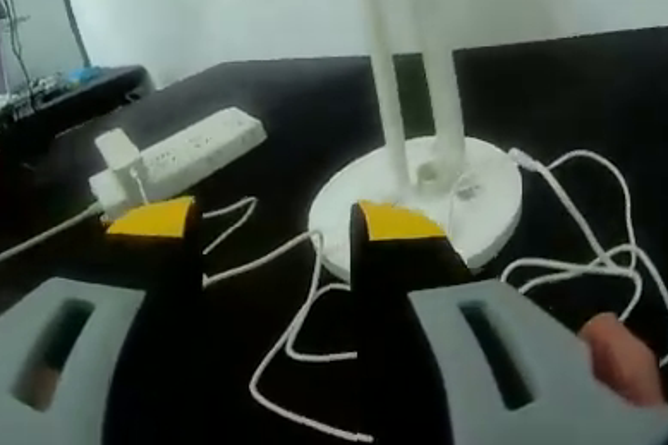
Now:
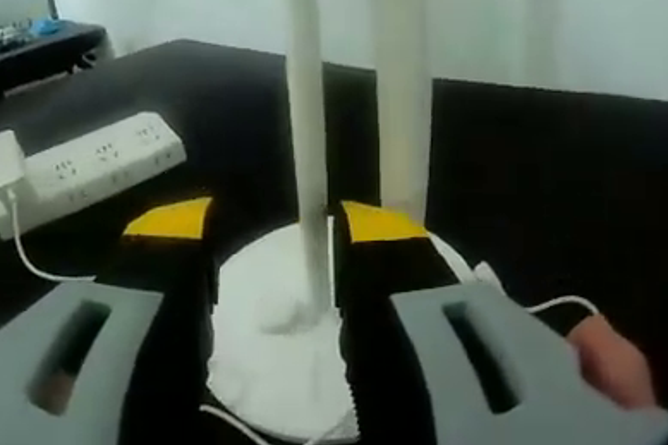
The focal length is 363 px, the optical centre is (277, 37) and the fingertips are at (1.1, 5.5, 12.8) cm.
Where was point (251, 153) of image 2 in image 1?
[320, 130]
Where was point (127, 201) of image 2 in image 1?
[225, 175]
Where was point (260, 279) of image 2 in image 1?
[358, 189]
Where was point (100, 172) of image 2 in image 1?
[197, 156]
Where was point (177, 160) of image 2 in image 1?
[260, 139]
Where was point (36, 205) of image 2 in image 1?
[147, 188]
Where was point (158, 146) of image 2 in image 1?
[243, 129]
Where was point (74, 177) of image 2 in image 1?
[175, 163]
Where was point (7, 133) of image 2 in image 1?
[116, 131]
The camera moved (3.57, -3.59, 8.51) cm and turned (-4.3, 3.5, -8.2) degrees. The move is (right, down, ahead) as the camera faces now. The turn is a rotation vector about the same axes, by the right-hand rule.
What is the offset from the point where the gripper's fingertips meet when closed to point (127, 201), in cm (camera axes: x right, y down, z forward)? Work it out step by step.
Match in image 1: (225, 175)
Lens distortion: too large to triangulate
Depth ≈ 27.0 cm
Right of the camera ≈ -12.9 cm
Down from the camera ≈ 14.1 cm
From the fingertips = (right, down, depth) - fingertips = (-12.9, 14.1, 27.0) - (1.1, 5.5, 12.8) = (-14.0, 8.6, 14.2) cm
Between the fingers? no
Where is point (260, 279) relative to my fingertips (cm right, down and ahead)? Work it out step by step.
Match in image 1: (358, 189)
Lens distortion: too large to triangulate
Depth ≈ 16.8 cm
Right of the camera ≈ -1.0 cm
Down from the camera ≈ 13.3 cm
From the fingertips = (right, down, depth) - fingertips = (-1.0, 13.3, 16.8) - (1.1, 5.5, 12.8) = (-2.1, 7.8, 4.0) cm
Between the fingers? no
